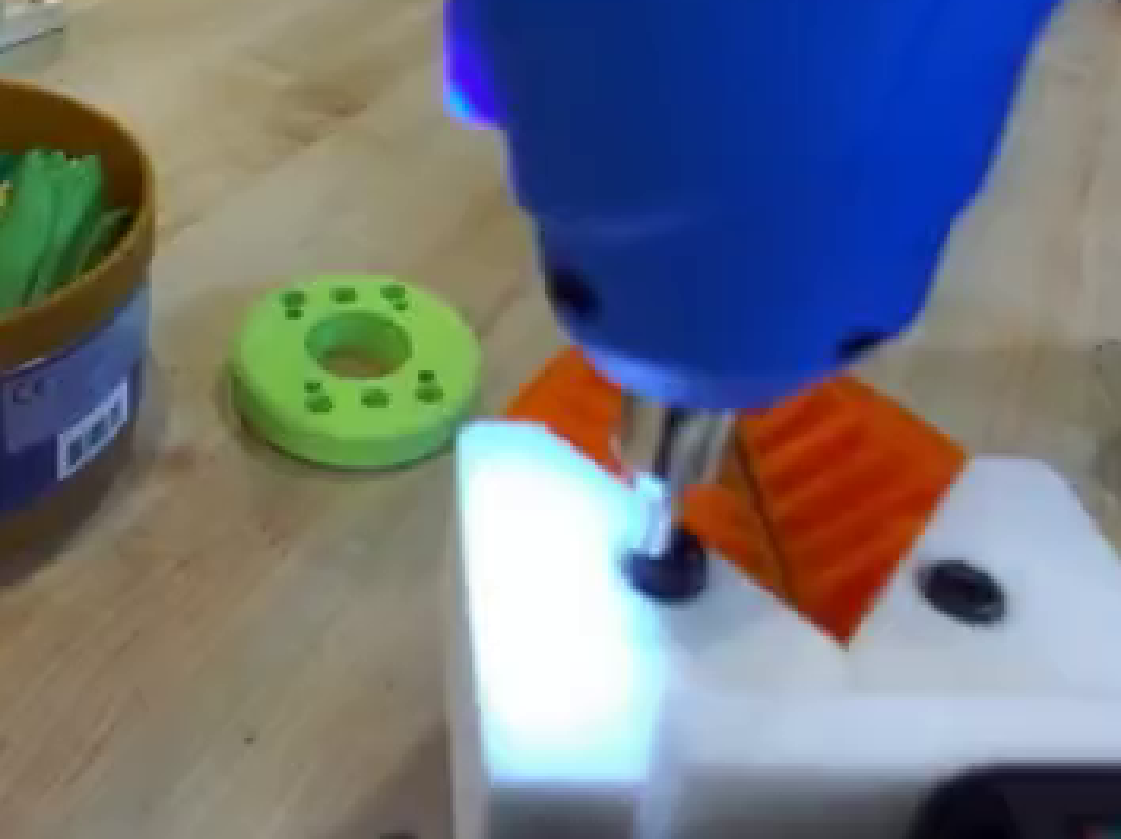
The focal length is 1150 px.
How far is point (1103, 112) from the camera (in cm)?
68.8
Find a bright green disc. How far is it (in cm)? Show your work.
Position in the image: (359, 349)
Edges: (232, 372), (476, 372)
Apparent span = 476 - 232 = 244 px
Actual span ≈ 8.5 cm
Depth = focal length · actual span / apparent span = 1150 · 8.5 / 244 = 40.1 cm
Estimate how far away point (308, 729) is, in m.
0.311
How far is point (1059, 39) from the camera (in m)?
0.775
